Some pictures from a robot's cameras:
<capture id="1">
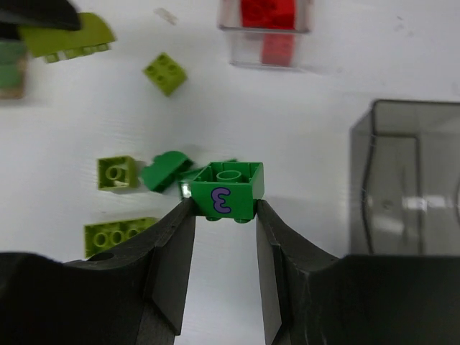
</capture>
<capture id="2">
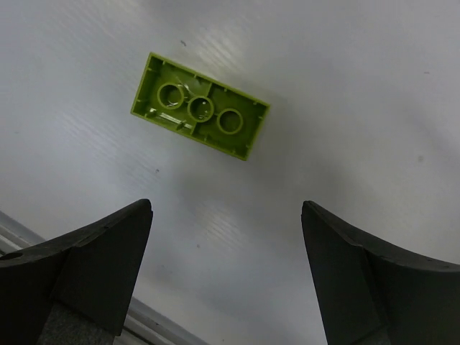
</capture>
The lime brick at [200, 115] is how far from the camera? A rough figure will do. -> about 147 mm
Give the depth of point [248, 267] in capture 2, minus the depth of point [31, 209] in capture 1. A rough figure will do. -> -104 mm
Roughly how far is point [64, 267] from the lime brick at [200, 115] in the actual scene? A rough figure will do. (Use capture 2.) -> about 94 mm
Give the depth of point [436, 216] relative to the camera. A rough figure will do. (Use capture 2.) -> about 185 mm
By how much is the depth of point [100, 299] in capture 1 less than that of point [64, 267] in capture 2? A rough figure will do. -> 25 mm
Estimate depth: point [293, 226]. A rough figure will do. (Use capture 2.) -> about 186 mm
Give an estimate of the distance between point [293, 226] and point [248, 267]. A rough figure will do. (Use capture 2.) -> about 43 mm
